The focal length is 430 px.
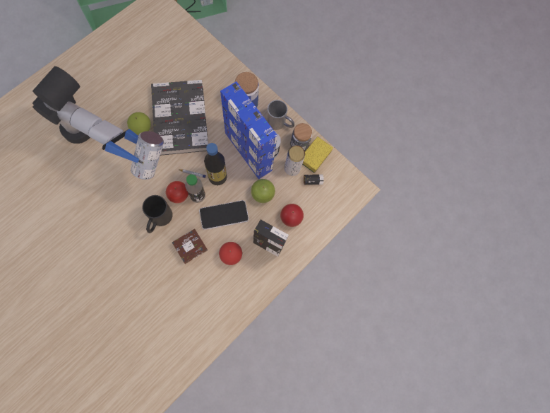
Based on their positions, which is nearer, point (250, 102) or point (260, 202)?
point (250, 102)

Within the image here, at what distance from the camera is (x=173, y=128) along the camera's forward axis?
1.400 metres

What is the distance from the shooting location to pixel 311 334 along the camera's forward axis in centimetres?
215.9

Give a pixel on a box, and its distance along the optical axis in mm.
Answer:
[248,130], 1159 mm

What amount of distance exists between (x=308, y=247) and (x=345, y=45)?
1.725m

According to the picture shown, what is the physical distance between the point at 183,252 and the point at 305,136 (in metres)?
0.514

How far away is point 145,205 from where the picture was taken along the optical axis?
1.275m

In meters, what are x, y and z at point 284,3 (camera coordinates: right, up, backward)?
(0.057, 1.260, -2.687)

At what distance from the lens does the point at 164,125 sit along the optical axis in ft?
4.595

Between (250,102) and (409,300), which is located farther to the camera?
(409,300)

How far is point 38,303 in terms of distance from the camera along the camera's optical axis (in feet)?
4.125

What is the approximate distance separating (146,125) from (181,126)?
110 millimetres

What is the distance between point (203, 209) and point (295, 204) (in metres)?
0.288

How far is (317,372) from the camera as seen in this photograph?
6.931ft

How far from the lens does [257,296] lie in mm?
1300

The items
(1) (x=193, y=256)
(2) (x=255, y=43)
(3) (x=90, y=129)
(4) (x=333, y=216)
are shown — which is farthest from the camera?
(2) (x=255, y=43)

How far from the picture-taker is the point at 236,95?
1176 mm

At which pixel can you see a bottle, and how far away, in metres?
(215, 165), 1.239 metres

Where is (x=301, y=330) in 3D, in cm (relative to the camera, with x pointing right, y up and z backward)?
(13.1, -62.0, -216.1)
